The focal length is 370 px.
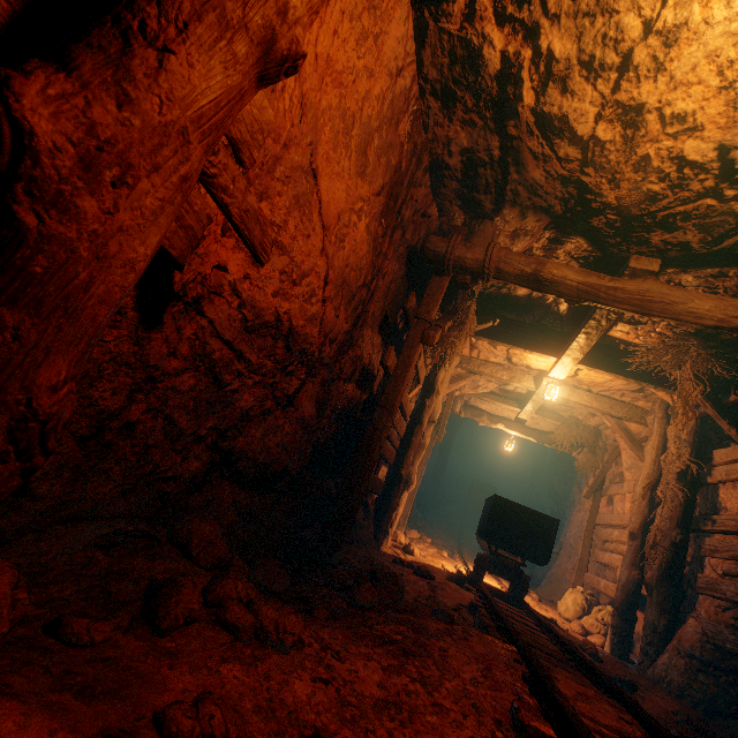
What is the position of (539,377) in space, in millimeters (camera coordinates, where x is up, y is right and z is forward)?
(-189, 3720, 8070)

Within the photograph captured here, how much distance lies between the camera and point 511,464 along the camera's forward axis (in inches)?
803

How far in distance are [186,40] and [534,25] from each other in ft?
10.6

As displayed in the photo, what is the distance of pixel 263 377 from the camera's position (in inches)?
113

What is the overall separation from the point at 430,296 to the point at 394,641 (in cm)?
361

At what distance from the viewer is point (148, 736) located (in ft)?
3.26

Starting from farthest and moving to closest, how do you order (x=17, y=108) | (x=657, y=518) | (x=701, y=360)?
1. (x=657, y=518)
2. (x=701, y=360)
3. (x=17, y=108)

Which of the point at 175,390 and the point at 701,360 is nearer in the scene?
the point at 175,390

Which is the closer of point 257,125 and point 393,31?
point 257,125

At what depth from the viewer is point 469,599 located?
15.4ft

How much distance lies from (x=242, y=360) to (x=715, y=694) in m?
6.37

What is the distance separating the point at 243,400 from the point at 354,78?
263 centimetres

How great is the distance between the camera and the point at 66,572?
5.16 ft

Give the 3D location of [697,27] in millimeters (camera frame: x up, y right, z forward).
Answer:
(2268, 2176, 2447)

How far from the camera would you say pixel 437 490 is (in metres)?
16.6

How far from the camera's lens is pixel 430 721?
5.54 feet

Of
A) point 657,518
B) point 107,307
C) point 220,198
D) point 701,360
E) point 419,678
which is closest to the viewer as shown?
point 107,307

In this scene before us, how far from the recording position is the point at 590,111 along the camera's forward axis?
311cm

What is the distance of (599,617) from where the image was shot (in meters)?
7.18

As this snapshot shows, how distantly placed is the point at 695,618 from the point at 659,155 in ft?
18.3

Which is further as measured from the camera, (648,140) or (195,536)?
(648,140)

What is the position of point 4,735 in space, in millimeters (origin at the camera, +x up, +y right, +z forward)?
(-768, -765, 774)

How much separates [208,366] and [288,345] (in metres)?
0.66
